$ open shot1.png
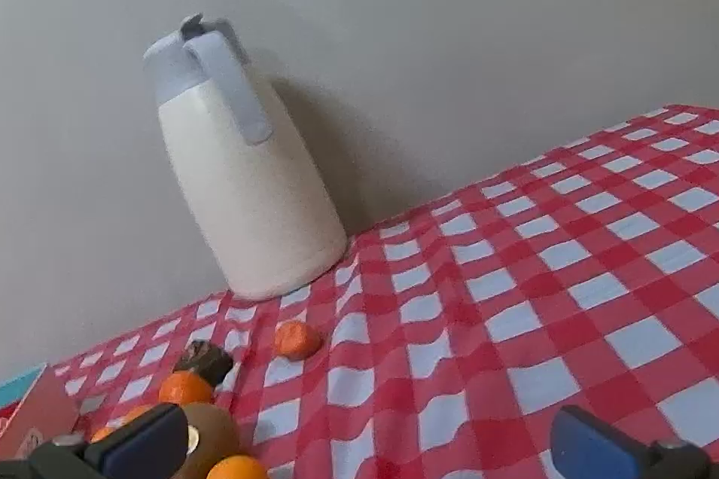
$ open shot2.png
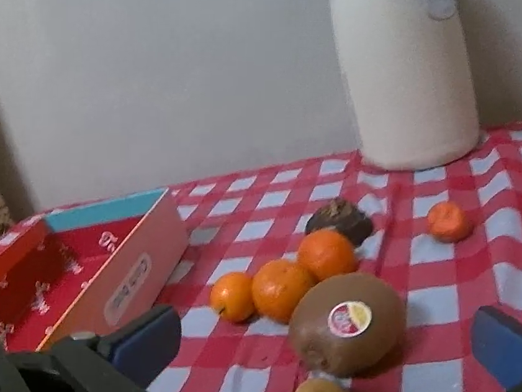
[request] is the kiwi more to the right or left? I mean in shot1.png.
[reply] left
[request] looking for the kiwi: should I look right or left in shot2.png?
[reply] right
